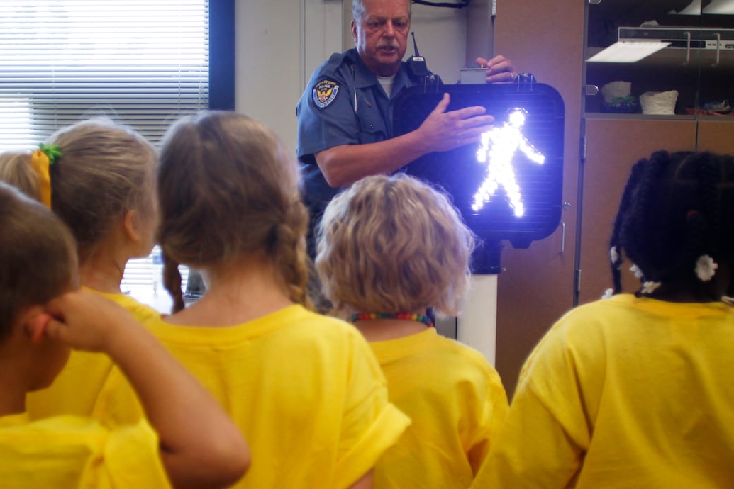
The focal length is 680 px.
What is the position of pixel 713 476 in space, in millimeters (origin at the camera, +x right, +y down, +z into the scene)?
(470, 317, 950)

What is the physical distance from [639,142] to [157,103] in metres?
2.24

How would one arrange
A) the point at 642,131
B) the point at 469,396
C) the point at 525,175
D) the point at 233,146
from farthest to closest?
the point at 642,131, the point at 525,175, the point at 469,396, the point at 233,146

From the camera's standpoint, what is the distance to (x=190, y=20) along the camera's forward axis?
10.9ft

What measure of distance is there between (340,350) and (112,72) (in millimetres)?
2988

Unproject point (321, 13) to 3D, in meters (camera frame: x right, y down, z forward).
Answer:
(-0.21, -1.07, 3.16)

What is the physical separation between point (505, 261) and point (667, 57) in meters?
1.11

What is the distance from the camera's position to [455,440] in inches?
40.9

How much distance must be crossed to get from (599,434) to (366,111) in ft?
3.99

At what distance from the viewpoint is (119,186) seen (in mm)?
1079

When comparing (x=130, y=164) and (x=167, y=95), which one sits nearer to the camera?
(x=130, y=164)

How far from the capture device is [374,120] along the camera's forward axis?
193cm

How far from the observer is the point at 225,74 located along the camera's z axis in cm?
318

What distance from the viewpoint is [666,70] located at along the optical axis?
3.03 metres

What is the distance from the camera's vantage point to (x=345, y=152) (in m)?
1.75

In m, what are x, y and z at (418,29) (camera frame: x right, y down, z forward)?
(0.24, -1.01, 3.23)

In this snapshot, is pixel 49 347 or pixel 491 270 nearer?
pixel 49 347

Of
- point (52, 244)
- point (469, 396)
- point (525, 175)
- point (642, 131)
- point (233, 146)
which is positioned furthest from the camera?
point (642, 131)

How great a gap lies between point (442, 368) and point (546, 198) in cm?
84

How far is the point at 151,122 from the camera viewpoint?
11.1 feet

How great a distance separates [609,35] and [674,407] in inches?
93.7

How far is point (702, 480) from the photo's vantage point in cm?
95

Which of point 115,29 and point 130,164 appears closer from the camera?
point 130,164
